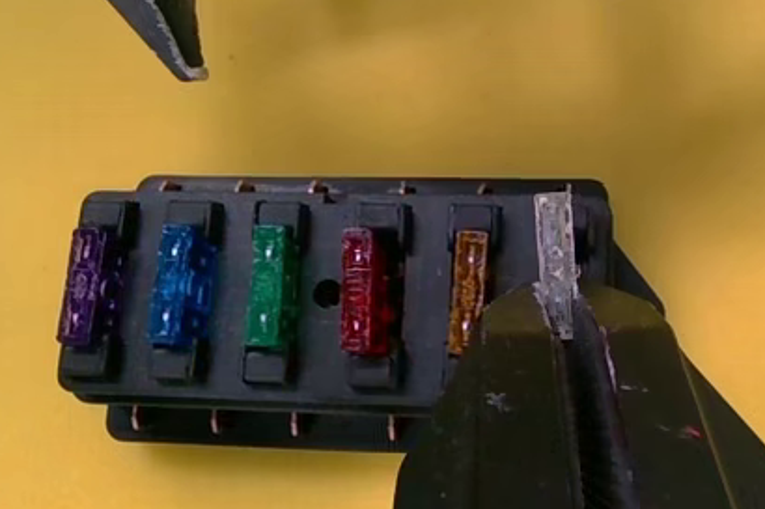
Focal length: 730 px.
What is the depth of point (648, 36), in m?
0.154
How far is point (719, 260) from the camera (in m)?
0.144
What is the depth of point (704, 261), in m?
0.144
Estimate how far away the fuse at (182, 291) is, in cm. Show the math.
True span ~ 2.1 cm
Edge pixels: (174, 348), (192, 226)
Span in pixels = sqrt((192 - 174)**2 + (348 - 226)**2) = 123 px
Depth = focal length * true span / span in pixels = 730 * 2.1 / 123 = 12.5 cm
